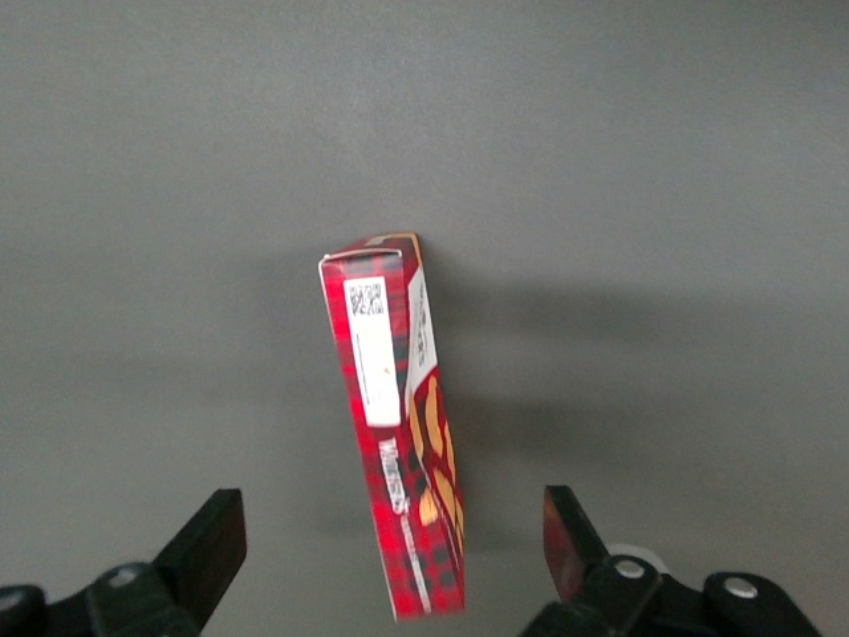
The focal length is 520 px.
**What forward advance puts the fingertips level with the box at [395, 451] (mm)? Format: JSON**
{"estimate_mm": 99}

